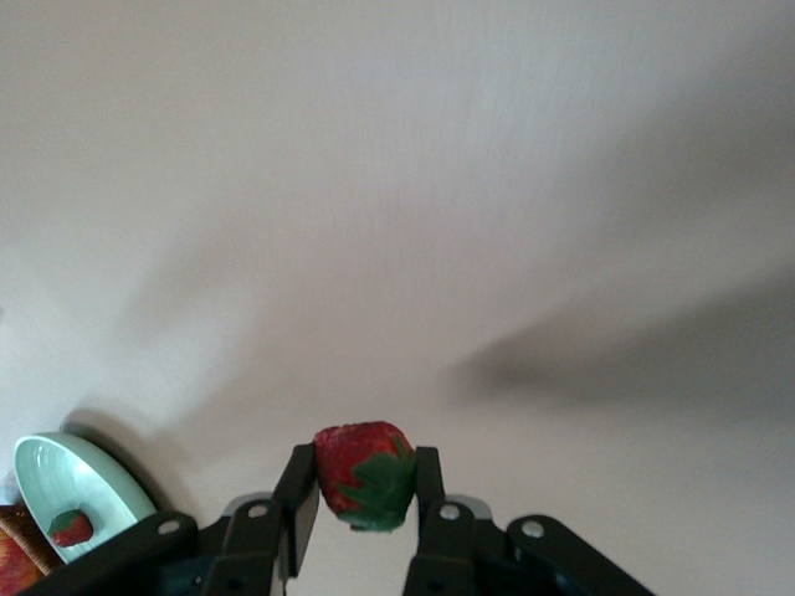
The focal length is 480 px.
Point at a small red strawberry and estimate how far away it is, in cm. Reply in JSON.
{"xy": [70, 528], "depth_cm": 44.6}
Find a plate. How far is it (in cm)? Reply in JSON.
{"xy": [65, 472], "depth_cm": 45.7}
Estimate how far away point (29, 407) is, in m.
0.459
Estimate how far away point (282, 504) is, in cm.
12.3
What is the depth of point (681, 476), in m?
0.192
